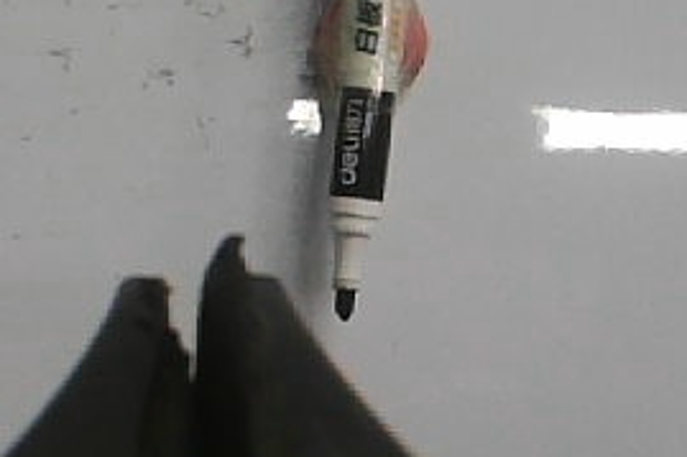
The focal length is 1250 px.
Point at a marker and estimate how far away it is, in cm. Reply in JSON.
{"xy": [371, 34], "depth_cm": 31.9}
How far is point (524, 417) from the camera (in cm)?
33.7
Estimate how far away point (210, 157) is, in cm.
34.2
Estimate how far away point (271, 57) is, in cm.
34.5
